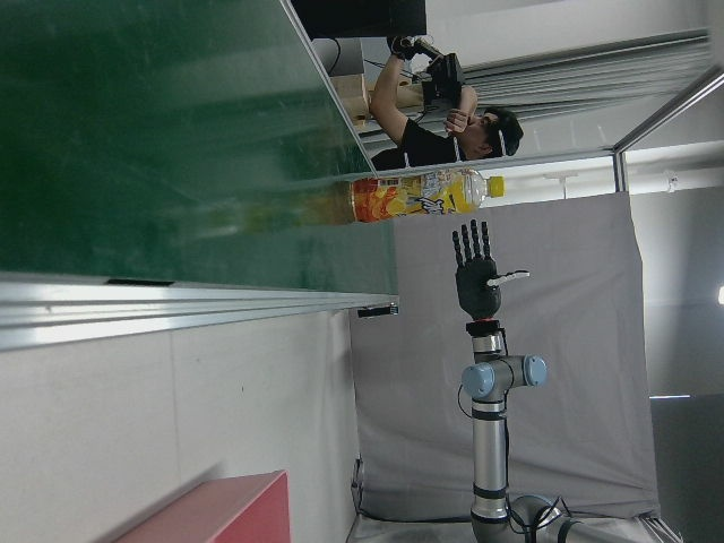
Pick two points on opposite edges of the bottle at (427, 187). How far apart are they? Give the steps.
True size ≈ 5.9 cm
Edges: (426, 173), (430, 213)
Apparent size = √((430 − 426)² + (213 − 173)²) = 40 px
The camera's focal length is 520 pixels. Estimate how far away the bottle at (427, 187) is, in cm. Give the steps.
Depth = focal length × true size / apparent size = 520 × 5.9 / 40 = 76.7 cm
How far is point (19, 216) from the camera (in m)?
0.145
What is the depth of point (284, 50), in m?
0.449
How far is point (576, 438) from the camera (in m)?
1.644
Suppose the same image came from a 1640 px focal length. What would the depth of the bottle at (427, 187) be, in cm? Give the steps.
Depth = focal length × true size / apparent size = 1640 × 5.9 / 40 = 241.9 cm
